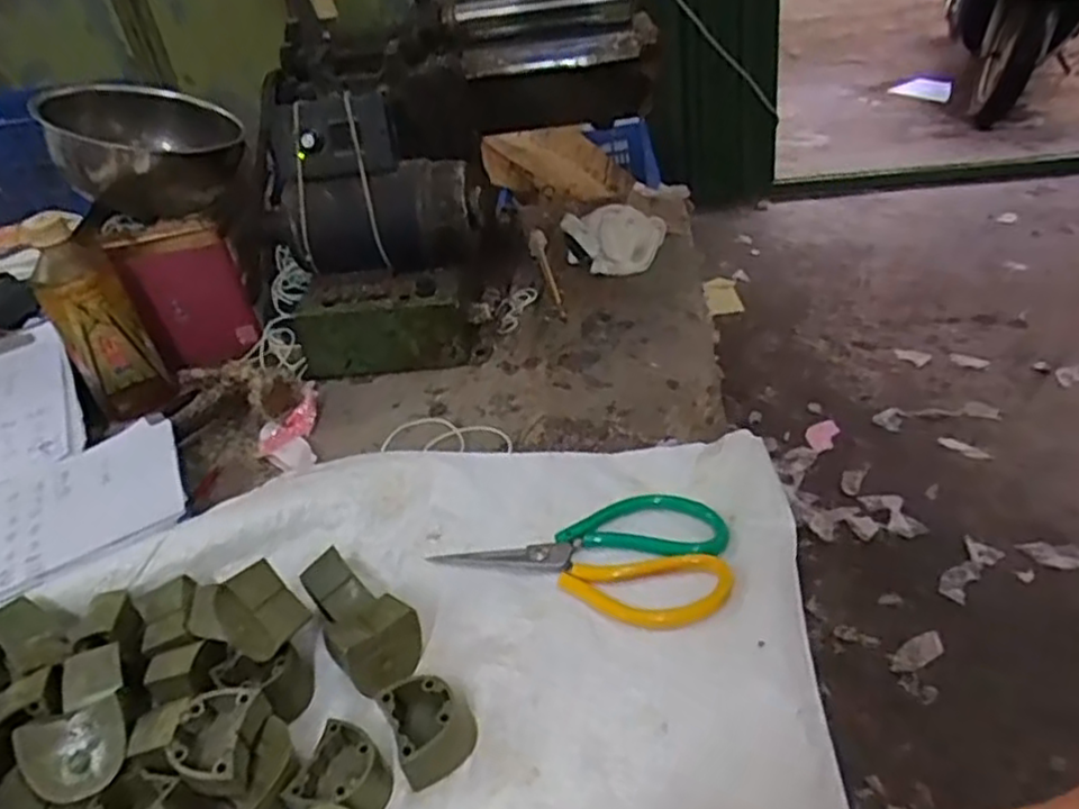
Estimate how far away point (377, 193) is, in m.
0.643
